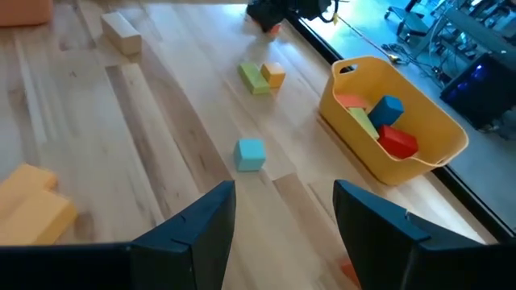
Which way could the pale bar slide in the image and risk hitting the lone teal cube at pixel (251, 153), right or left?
Right

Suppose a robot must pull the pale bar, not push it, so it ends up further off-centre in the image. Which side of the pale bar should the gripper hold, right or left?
Left

